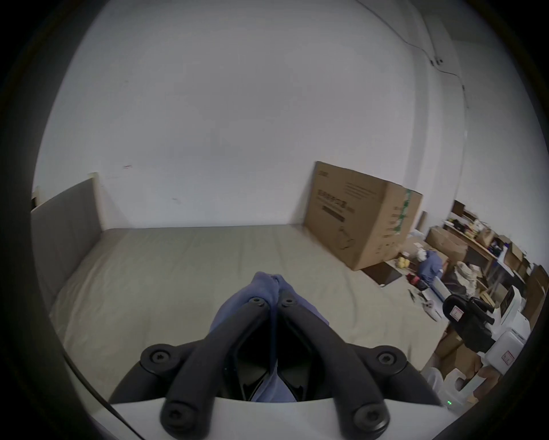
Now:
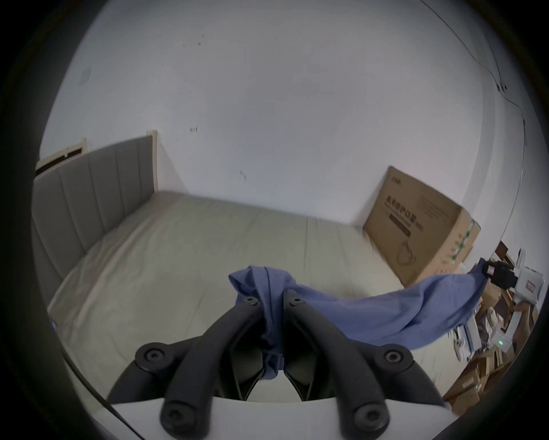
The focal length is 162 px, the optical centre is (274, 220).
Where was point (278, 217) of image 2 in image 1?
[215, 232]
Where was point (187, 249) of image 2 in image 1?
[135, 278]
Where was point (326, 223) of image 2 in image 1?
[263, 228]
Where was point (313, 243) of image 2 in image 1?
[249, 250]
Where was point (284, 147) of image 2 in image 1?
[207, 166]
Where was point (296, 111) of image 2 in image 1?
[213, 131]
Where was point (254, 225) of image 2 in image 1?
[192, 244]
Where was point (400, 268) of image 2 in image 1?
[342, 252]
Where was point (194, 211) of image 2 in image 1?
[138, 243]
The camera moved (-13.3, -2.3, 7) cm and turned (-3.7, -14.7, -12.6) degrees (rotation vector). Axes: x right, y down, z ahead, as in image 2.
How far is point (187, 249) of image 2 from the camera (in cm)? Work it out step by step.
Match in image 1: (135, 278)
Lens distortion: too large to triangulate
Depth by eye ≈ 55.5 cm
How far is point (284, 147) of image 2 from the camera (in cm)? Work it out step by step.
Match in image 1: (207, 166)
Lens distortion: too large to triangulate
Depth by eye ≈ 83.9 cm
